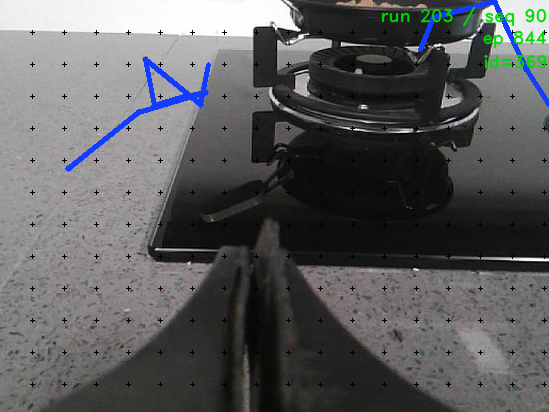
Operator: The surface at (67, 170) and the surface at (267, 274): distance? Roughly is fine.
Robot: About 26 centimetres.
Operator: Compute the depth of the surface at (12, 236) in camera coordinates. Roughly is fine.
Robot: About 26 centimetres.
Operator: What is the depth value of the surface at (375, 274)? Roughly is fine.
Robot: About 25 centimetres.
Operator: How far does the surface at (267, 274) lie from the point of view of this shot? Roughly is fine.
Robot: About 11 centimetres.
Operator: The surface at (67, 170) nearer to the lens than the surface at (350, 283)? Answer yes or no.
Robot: No.
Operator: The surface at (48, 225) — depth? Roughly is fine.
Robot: About 27 centimetres.
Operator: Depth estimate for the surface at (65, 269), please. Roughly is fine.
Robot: About 24 centimetres.
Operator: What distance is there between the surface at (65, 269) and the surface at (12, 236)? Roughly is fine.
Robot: About 4 centimetres.
